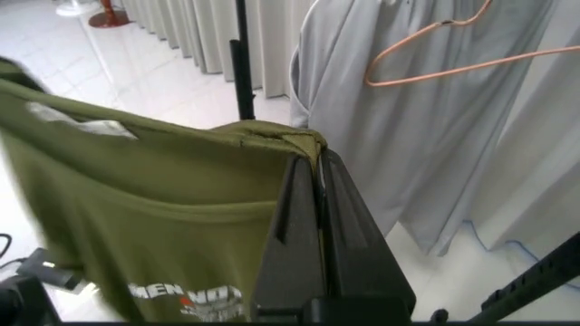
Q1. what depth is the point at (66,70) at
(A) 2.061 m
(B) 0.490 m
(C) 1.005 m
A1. A

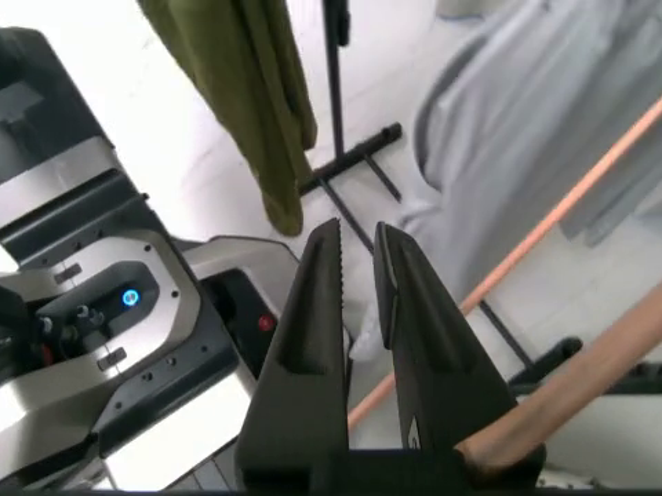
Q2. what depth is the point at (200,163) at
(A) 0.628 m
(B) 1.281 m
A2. B

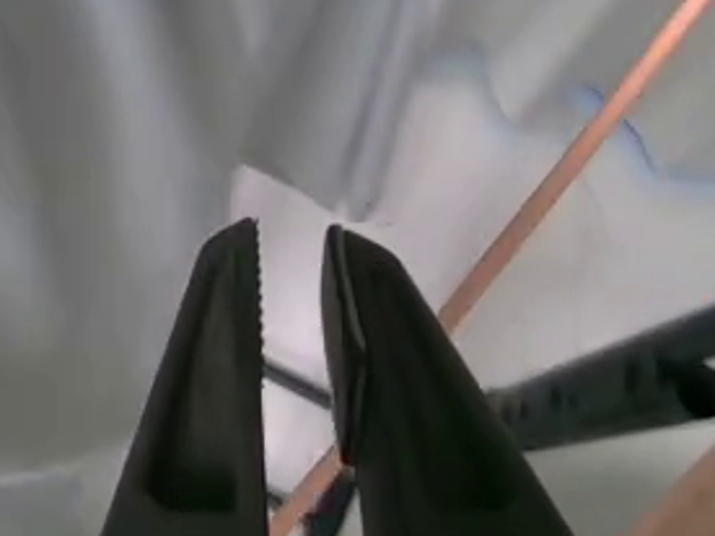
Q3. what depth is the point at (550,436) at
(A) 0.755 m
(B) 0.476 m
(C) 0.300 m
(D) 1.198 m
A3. B

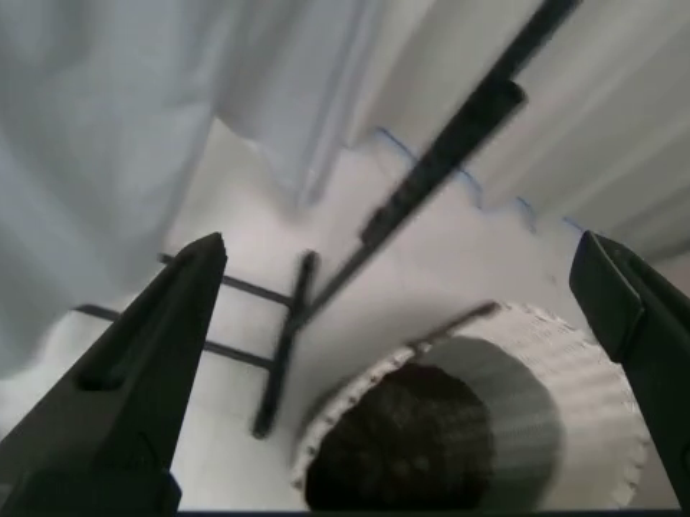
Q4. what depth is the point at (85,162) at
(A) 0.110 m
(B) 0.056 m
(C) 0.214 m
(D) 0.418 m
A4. D

